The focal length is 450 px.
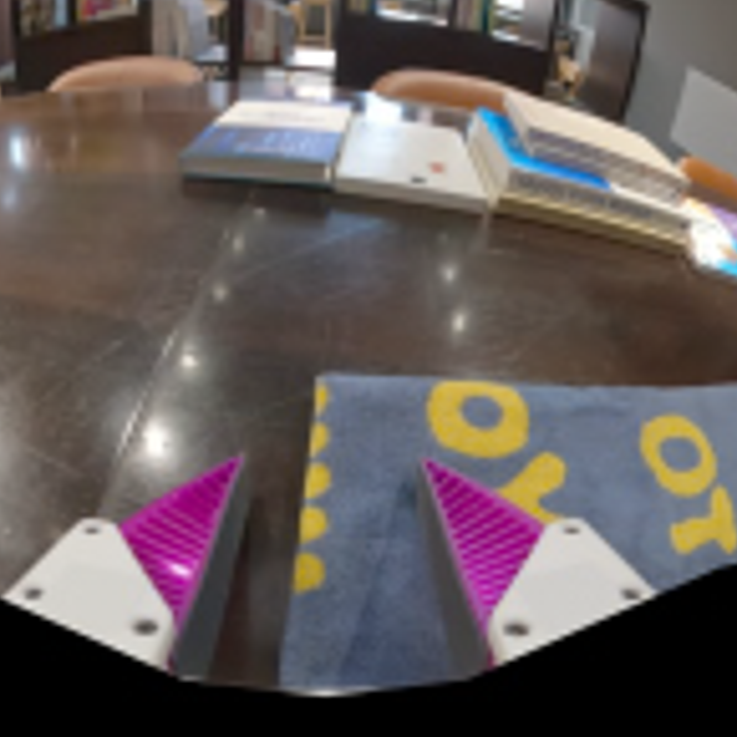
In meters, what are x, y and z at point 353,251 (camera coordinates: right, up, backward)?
(-0.011, 0.089, -0.333)

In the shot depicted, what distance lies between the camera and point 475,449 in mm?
207

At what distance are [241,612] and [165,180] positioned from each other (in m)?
0.388

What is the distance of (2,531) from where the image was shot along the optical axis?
0.148 metres

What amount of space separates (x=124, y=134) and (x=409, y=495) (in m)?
0.549

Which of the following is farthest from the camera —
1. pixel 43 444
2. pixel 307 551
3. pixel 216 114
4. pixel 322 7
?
pixel 322 7

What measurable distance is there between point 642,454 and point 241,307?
263 millimetres

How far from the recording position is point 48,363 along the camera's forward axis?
21.9 cm

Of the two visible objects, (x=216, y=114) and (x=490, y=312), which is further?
(x=216, y=114)

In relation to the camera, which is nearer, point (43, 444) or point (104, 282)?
point (43, 444)

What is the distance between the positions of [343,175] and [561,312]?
229 mm

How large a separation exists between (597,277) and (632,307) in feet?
0.148

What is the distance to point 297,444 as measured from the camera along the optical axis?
218 millimetres

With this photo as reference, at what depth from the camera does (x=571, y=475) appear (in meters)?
0.202

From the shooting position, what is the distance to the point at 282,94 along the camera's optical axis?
615 mm

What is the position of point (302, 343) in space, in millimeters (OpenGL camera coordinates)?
(-39, 15, -263)

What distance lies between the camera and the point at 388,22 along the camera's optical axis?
1.125 m

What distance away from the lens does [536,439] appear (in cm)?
21.4

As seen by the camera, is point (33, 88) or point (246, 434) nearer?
point (246, 434)

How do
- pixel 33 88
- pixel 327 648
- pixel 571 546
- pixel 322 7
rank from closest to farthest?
pixel 571 546 < pixel 327 648 < pixel 33 88 < pixel 322 7

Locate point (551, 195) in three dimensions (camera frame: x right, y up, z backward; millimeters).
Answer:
(188, 164, -395)

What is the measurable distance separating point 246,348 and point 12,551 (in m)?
0.180

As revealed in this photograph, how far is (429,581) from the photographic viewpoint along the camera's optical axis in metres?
0.162
